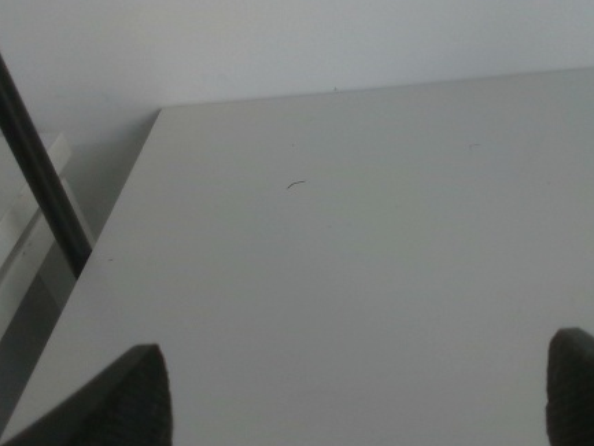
Prompt: How far is it from the spot at 261,158 over to the spot at 115,273? Give it in mm. Answer in a sentence.
Response: A string stretched from the spot at 261,158 to the spot at 115,273 would measure 164 millimetres.

Prompt: How much distance separates the camera from the spot at 261,158? Give it in mm. Answer in a sentence.
Response: The spot at 261,158 lies at roughly 537 millimetres from the camera.

Prompt: How long would a straight line from the spot at 179,261 to the spot at 221,376 be? Give it in mm. Answer in a sentence.
Response: As the crow flies, the spot at 179,261 to the spot at 221,376 is 115 millimetres.

Prompt: depth from camera for the spot at 515,416
Give it in mm. Answer in a sentence.
Response: The camera is separated from the spot at 515,416 by 293 millimetres.

Prompt: delta depth the spot at 15,63 vs the spot at 221,376? Give it in mm. Answer in a sentence.
Response: From the camera, the spot at 15,63 is more distant than the spot at 221,376 by 278 millimetres.

